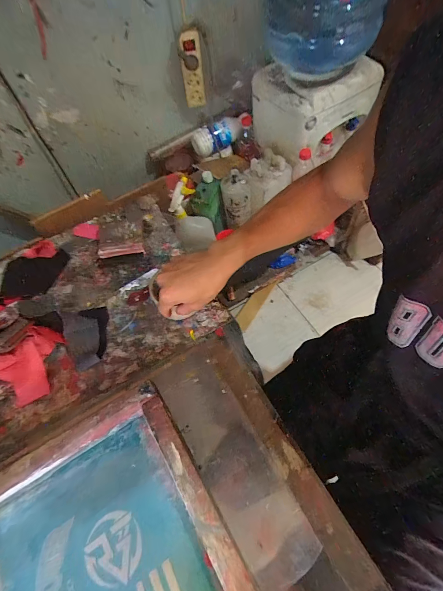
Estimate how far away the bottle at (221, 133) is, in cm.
91.9
